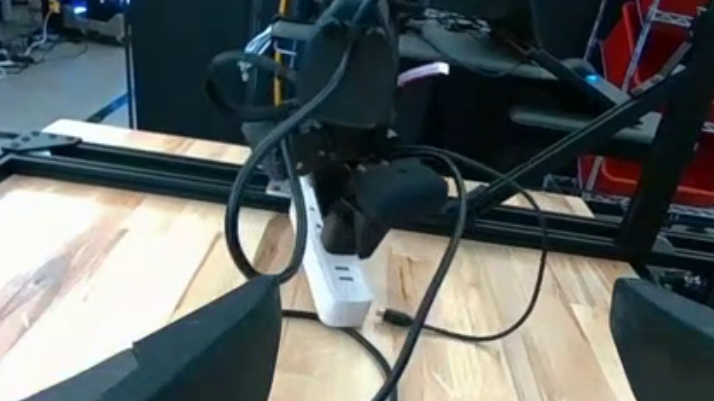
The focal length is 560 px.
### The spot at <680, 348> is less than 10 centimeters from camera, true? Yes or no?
Yes

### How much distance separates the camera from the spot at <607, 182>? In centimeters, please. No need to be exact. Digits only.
207

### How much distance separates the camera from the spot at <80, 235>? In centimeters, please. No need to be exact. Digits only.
56

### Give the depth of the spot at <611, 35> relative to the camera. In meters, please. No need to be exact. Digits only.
2.21

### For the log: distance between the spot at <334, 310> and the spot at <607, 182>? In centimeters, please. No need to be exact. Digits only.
188

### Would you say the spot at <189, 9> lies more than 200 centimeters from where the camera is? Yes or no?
Yes

